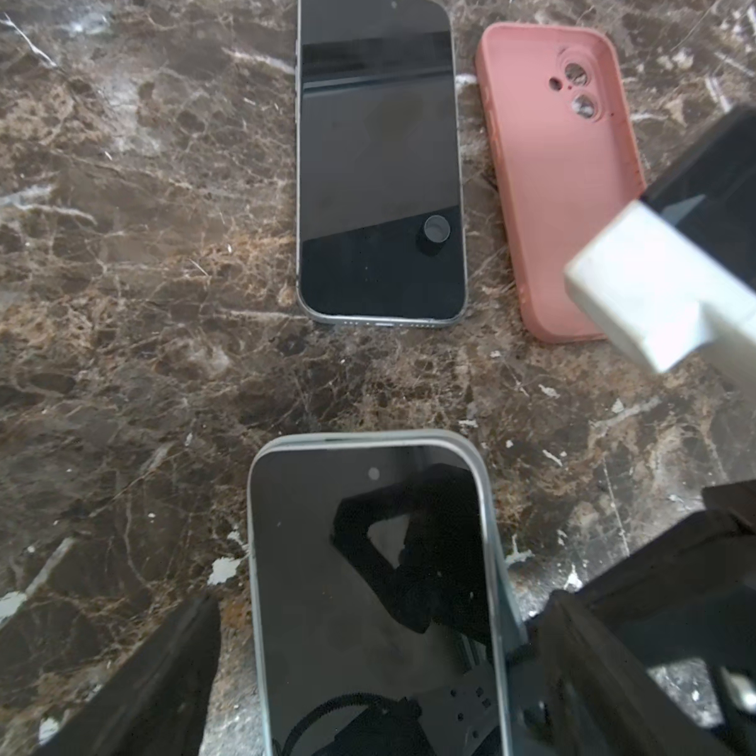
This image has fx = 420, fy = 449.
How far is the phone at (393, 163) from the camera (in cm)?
18.5
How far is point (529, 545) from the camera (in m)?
0.173
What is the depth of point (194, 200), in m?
0.167
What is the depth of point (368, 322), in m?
0.170
